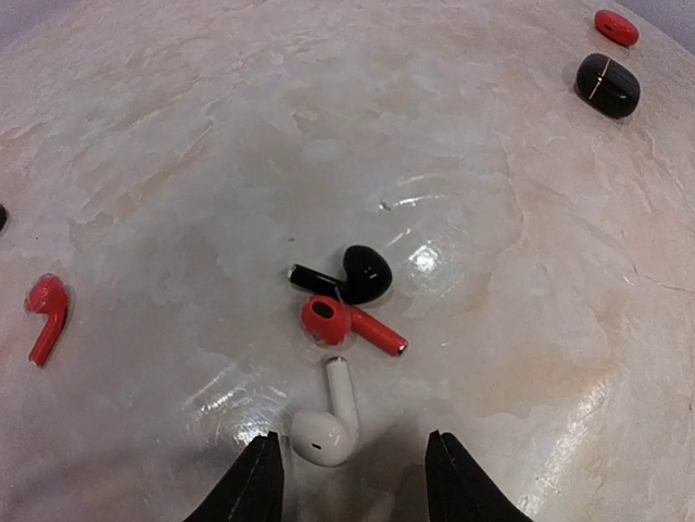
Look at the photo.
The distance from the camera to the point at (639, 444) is 99 millimeters.
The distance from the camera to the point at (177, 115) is 165 millimeters.
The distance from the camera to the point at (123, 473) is 90 millimeters.
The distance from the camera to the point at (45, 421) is 93 millimeters.
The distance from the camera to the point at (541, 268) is 133 millimeters.
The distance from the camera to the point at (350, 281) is 116 millimeters.
